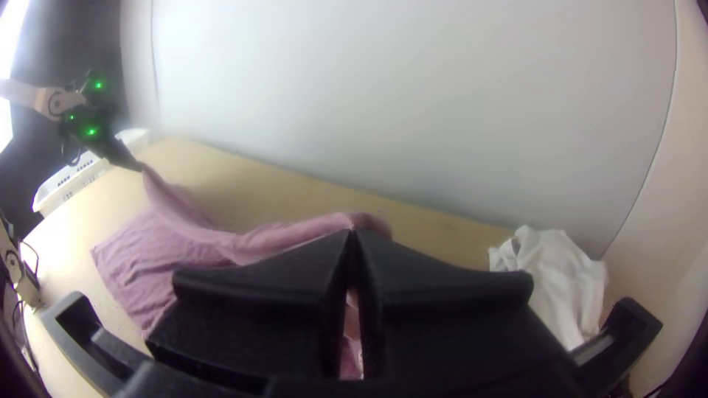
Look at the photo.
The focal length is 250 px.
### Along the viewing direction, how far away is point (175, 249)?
32.7 centimeters.

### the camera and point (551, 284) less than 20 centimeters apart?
No.

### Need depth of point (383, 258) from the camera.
6.4 centimeters.

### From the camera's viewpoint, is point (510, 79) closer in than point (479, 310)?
No.

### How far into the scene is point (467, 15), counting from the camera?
39.5 centimeters.

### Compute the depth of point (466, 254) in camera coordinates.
38.6 centimeters.

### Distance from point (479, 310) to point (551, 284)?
37.1 centimeters.

